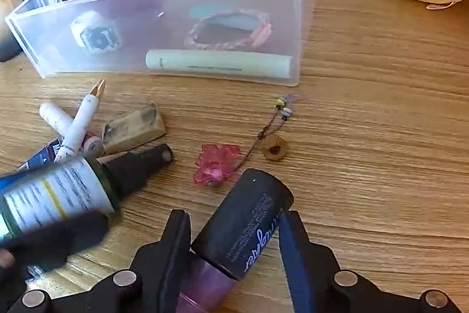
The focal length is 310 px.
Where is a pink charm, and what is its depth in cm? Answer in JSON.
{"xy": [217, 158], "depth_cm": 16.8}
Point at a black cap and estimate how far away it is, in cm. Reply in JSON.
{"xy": [128, 172], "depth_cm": 14.5}
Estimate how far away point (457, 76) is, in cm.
17.9
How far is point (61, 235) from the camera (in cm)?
10.2
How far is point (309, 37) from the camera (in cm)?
22.9
